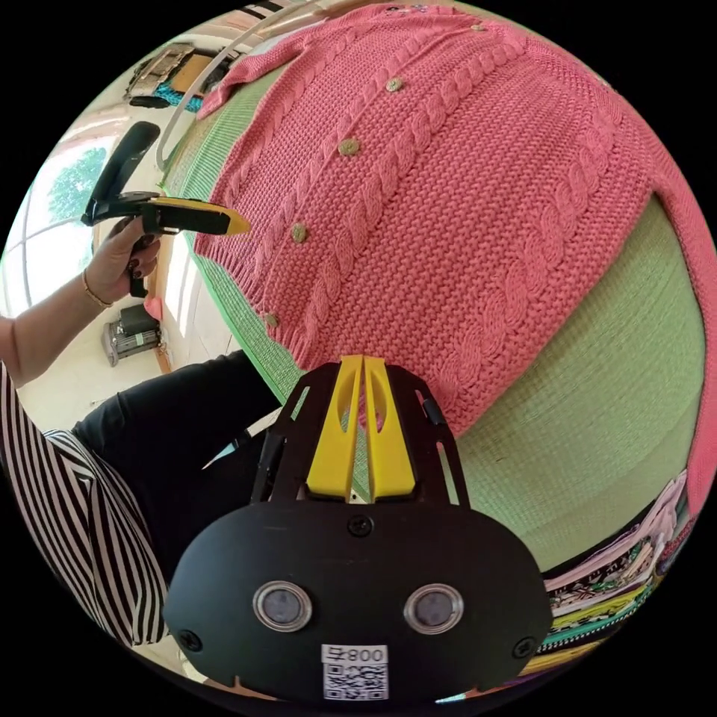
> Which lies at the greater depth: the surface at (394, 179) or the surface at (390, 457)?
the surface at (394, 179)
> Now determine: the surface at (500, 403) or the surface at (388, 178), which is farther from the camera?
the surface at (500, 403)
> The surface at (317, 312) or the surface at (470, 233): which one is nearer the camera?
the surface at (470, 233)
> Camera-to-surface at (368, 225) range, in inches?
around 5.1 inches
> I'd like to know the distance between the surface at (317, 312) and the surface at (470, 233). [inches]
around 5.0 inches
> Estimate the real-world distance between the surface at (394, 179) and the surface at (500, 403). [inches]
around 7.1 inches
